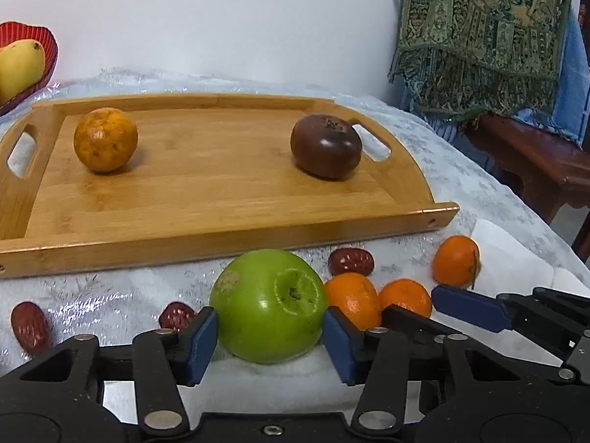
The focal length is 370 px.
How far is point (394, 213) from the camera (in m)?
0.262
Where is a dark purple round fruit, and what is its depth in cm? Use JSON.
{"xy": [327, 148], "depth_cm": 29.8}
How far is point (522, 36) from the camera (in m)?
0.665
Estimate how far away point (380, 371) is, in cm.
8.0
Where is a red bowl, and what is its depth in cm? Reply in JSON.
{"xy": [6, 33], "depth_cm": 40.9}
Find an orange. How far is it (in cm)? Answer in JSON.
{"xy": [348, 291], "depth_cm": 18.5}
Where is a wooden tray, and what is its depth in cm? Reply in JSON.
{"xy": [213, 183], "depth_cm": 28.7}
